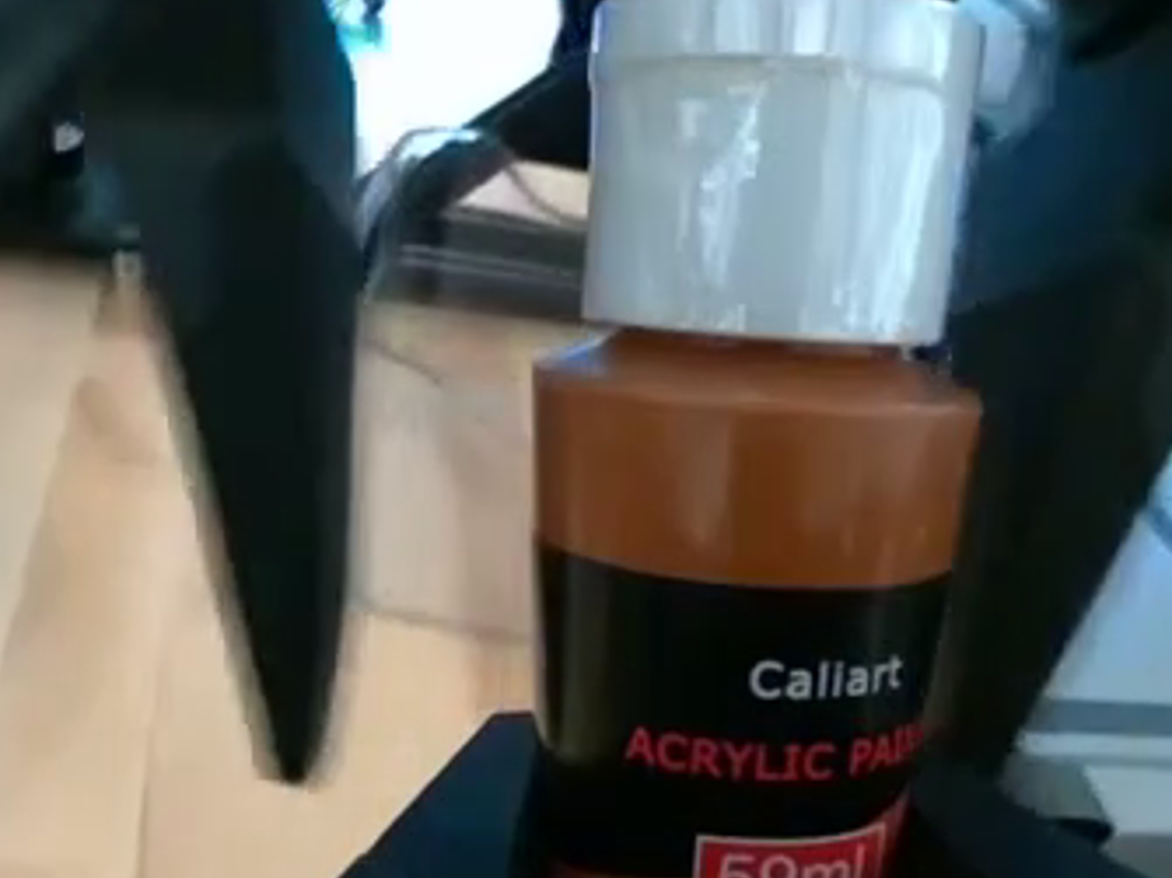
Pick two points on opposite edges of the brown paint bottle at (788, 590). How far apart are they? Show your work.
Real span: about 2.8 cm
Edges: (540, 586), (942, 593)
Span in the image = sqrt((942 - 540)^2 + (593 - 586)^2) = 402 px
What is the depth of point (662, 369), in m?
0.073
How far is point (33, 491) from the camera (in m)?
0.380
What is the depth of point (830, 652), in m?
0.076
